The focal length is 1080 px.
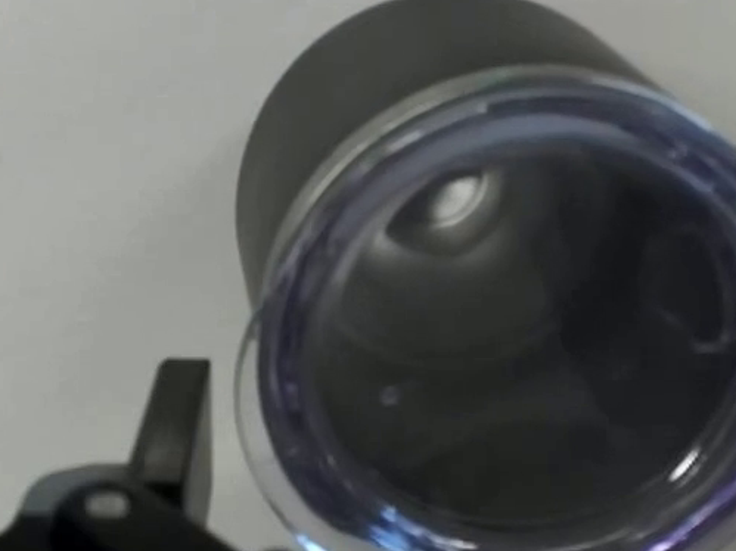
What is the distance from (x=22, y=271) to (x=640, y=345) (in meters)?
0.153

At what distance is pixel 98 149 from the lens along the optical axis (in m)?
0.253

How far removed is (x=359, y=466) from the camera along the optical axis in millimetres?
150

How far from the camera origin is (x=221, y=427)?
282mm

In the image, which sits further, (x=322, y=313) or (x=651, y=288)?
(x=651, y=288)

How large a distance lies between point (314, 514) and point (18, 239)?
0.144m

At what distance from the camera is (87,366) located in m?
0.272

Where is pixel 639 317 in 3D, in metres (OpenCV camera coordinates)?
(0.045, 0.007, 0.183)

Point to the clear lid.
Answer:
(537,333)

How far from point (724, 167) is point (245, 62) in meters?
0.132

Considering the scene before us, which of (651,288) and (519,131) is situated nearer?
(519,131)

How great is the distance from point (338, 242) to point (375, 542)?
42 millimetres

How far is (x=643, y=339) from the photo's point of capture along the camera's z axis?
0.594ft

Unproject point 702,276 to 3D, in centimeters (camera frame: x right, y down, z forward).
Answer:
(4.8, 0.0, 16.1)

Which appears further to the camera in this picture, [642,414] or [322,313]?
[642,414]

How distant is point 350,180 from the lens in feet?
0.457

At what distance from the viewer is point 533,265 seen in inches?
8.69

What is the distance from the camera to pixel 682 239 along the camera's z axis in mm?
162
